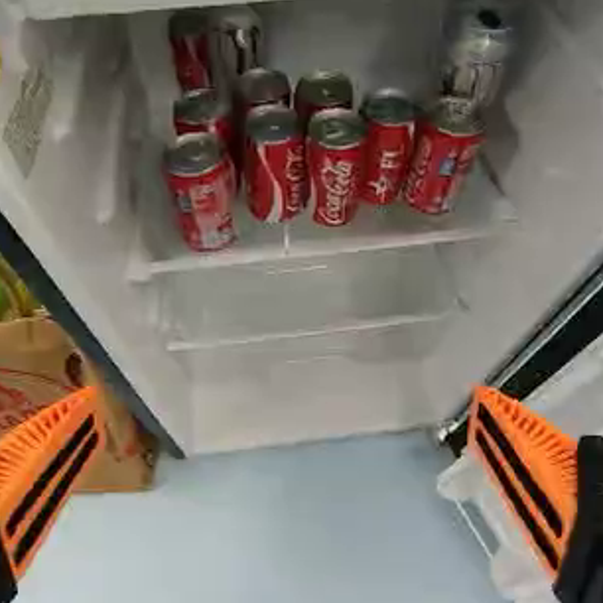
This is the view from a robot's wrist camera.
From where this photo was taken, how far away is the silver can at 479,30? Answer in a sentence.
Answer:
I'd estimate 39.3 cm.
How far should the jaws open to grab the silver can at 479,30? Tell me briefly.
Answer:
Somewhere near 5.8 cm.
